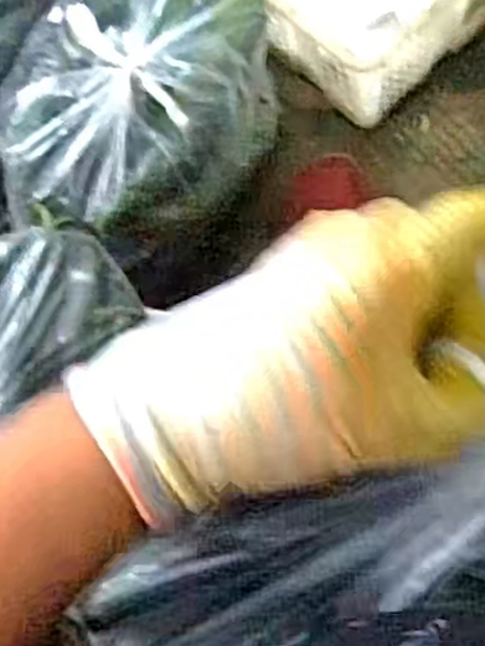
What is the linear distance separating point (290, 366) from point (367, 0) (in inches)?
33.00

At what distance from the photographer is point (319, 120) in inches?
39.22

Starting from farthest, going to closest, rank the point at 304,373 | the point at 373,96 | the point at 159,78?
the point at 373,96 → the point at 159,78 → the point at 304,373

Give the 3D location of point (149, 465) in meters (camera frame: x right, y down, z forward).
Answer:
(-0.026, 0.041, 0.239)

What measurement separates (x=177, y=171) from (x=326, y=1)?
34.6 cm

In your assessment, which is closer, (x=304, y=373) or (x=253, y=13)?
(x=304, y=373)

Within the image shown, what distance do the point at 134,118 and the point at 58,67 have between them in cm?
9.2

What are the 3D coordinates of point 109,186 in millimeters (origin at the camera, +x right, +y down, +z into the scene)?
(-123, -128, 775)

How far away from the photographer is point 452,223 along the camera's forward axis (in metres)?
0.253

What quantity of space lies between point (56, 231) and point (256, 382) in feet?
1.389

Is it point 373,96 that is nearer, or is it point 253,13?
point 253,13

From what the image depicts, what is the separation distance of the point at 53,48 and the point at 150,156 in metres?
0.140

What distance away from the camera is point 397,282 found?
24.2 cm

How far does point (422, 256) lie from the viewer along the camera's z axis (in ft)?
0.805

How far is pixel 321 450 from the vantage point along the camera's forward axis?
24.1cm

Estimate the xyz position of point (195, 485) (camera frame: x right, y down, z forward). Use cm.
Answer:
(-1.3, 4.7, 24.2)

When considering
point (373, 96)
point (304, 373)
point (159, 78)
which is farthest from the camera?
point (373, 96)

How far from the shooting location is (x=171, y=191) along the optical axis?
81.1 cm

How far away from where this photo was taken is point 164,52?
796 mm

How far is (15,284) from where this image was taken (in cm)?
58.6

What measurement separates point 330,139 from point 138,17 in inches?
11.41

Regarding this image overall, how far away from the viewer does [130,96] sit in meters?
0.784
